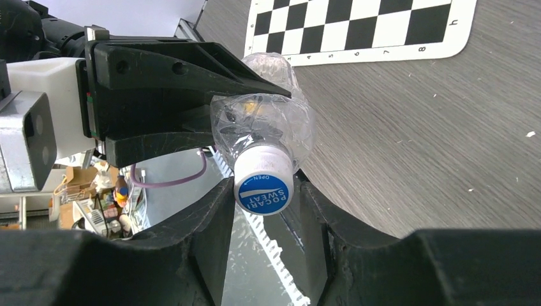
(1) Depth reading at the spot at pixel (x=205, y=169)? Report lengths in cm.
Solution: 54.2
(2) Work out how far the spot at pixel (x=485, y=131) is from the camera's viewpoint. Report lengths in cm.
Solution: 24.0
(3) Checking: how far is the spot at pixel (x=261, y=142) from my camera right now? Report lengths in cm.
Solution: 15.3
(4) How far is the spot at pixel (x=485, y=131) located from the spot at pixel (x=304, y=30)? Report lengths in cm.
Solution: 25.8
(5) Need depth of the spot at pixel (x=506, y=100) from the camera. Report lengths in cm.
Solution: 23.1
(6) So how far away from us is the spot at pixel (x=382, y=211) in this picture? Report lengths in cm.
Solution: 30.1
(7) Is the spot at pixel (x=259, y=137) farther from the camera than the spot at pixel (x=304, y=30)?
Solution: nope
